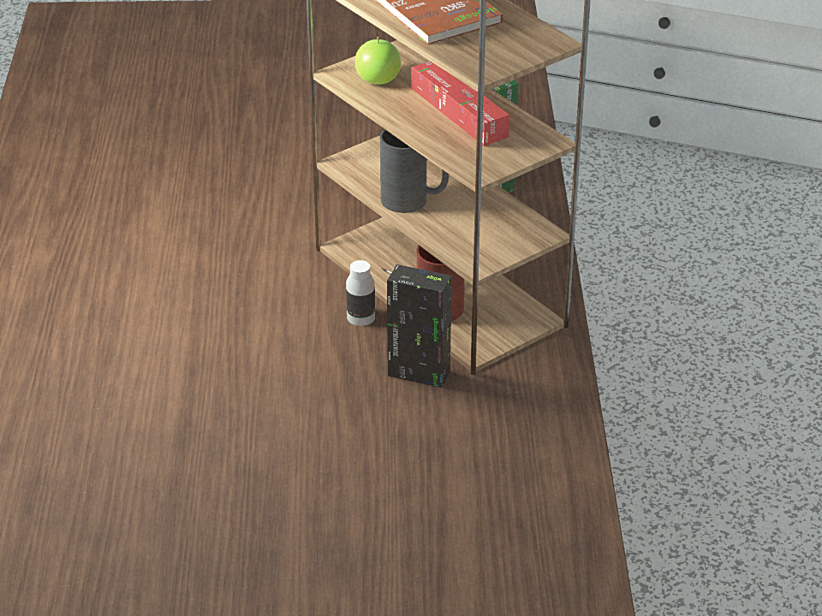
If you stretched a string from the box at (459, 102) straight to the bottle at (360, 294), how long would it be?
Answer:
34 cm
How far from the camera would you say the box at (459, 102) is?
Answer:
257 cm
Compute the norm of the vector from the spot at (366, 65) to the mug at (404, 175).
Answer:
17 cm
How far does the spot at (122, 353) sit from the spot at (267, 531)?
Answer:
44 cm
How far off is the bottle at (360, 294) from whoever took this picture?
Answer:
272 cm
